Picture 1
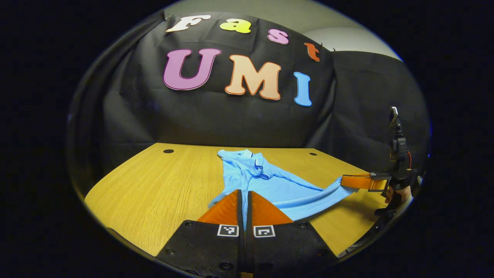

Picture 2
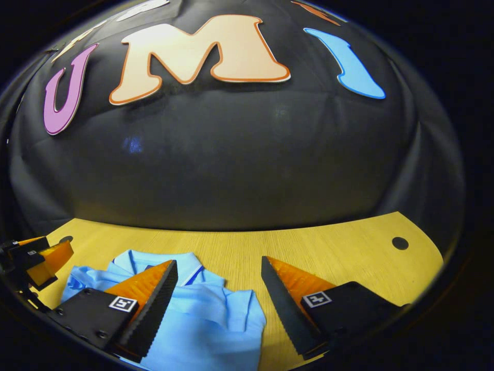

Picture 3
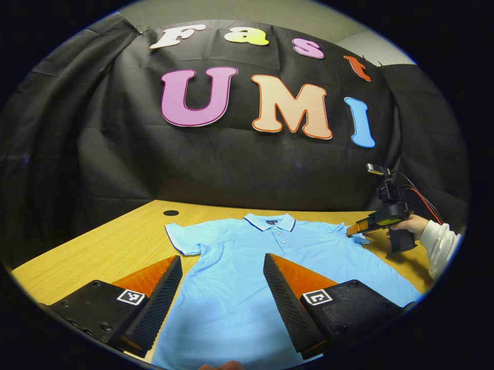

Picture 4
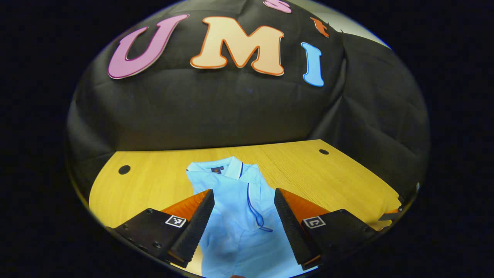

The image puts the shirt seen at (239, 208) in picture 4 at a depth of 0.222 m.
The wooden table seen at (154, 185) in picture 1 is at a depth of 0.244 m.
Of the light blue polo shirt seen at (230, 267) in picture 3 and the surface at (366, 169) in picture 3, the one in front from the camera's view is the light blue polo shirt seen at (230, 267) in picture 3.
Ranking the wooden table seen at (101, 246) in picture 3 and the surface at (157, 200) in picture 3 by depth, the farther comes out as the surface at (157, 200) in picture 3.
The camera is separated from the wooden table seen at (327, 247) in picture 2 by 0.275 m.
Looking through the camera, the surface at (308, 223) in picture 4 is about 0.061 m away.
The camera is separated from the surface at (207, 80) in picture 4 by 0.332 m.
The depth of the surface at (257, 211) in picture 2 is 0.327 m.
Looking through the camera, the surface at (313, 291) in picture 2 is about 0.077 m away.
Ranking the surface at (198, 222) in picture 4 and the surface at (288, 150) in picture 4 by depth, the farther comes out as the surface at (288, 150) in picture 4.
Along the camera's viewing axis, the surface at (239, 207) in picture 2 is 0.320 m out.
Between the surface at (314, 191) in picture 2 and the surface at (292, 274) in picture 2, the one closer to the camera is the surface at (292, 274) in picture 2.
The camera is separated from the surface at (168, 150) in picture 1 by 0.511 m.
